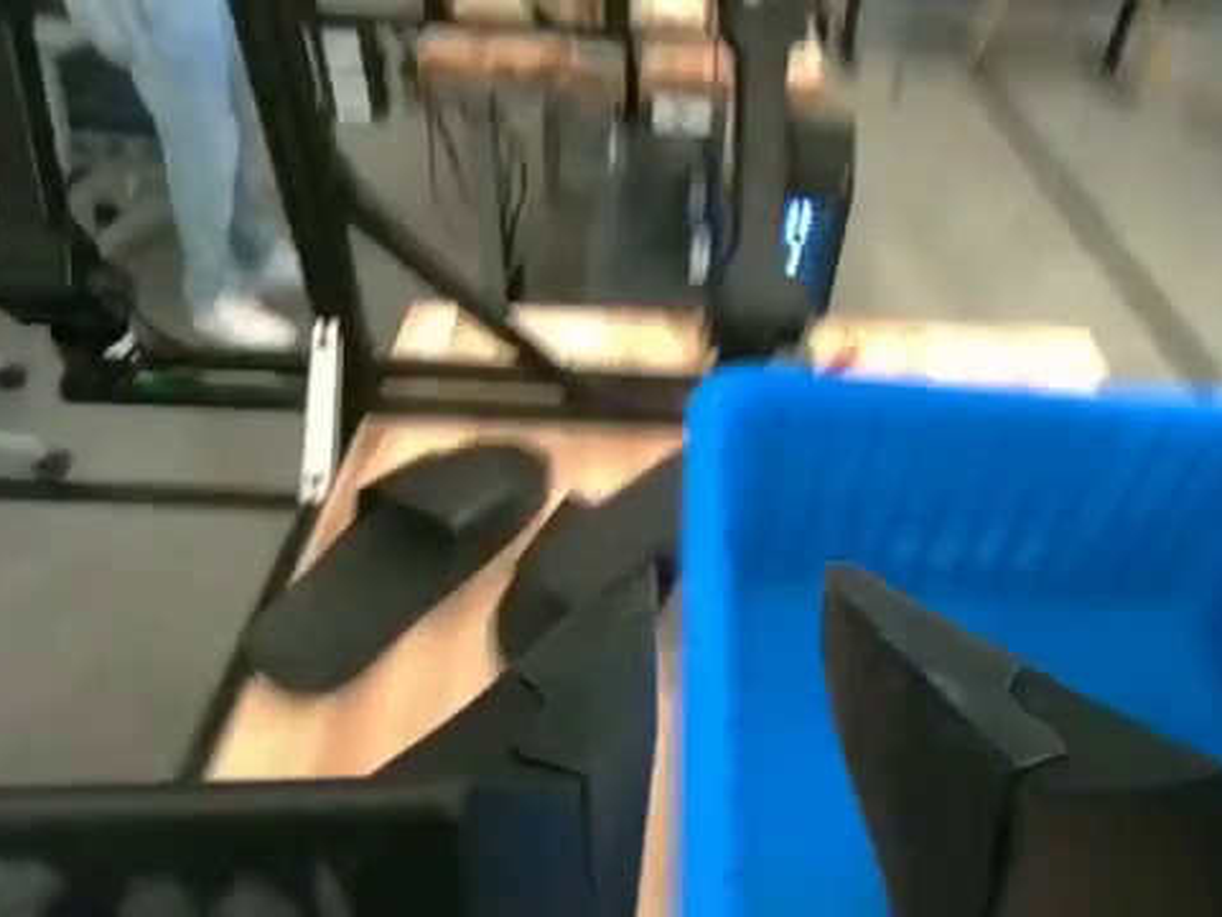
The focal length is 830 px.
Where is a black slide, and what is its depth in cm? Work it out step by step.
Position in the image: (446, 508)
Edge pixels: (258, 669), (517, 446)
Apparent size = sqrt((517 - 258)^2 + (669 - 446)^2) = 342 px
Real size ≈ 26.7 cm
Distance from the camera = focal length * real size / apparent size = 830 * 26.7 / 342 = 64.8 cm
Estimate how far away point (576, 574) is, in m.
0.596
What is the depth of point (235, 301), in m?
2.198
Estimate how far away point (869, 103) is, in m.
3.676
